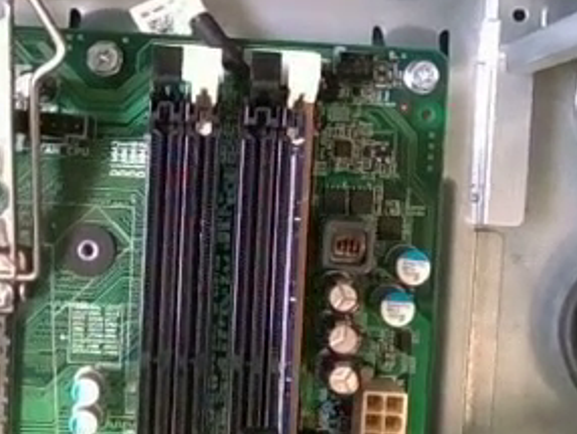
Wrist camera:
Input: In this image, which is closer: the motherboard at x=91, y=180 or the spot at pixel x=541, y=297?
Output: The motherboard at x=91, y=180
Input: In this image, which is closer: the latches at x=172, y=65 or the spot at pixel x=426, y=31?
Output: The latches at x=172, y=65
Input: Could you estimate how far the spot at pixel x=19, y=99 is from the camera in cm?
Output: 16.9 cm
Input: What's the z-distance of the spot at pixel x=396, y=208 from the camera in cm?
Output: 18.7 cm
